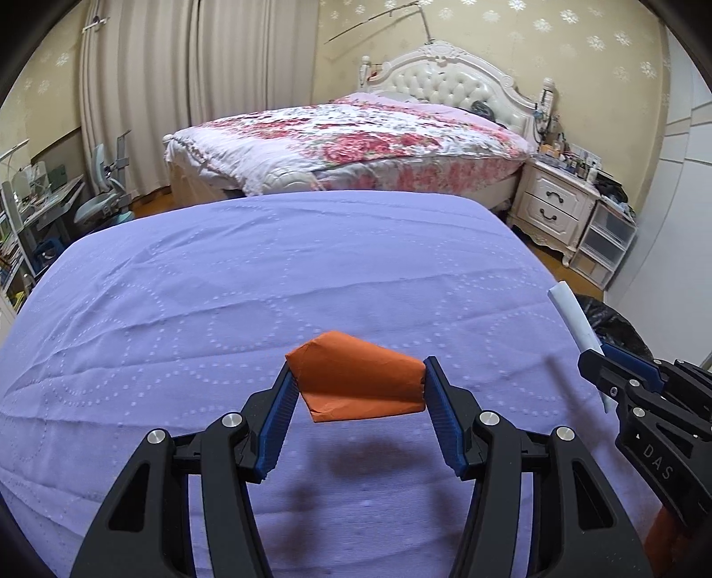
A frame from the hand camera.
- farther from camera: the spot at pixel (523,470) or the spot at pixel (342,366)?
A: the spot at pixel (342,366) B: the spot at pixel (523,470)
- A
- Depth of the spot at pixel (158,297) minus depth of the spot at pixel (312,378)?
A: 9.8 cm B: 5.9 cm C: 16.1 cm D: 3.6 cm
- A
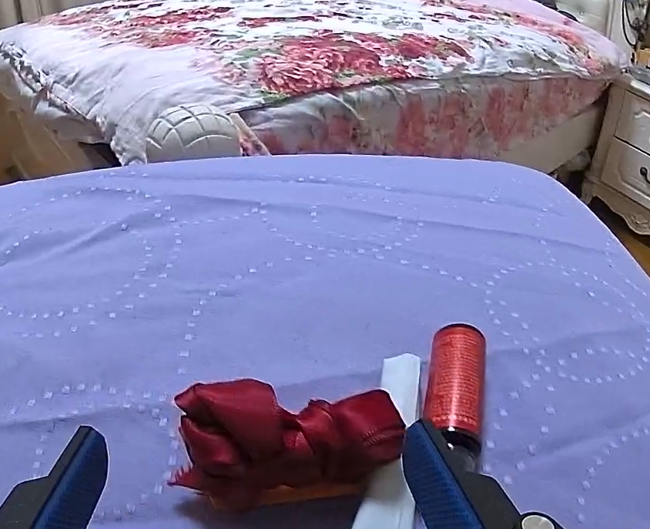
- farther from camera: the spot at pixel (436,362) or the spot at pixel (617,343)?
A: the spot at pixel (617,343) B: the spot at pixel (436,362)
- A
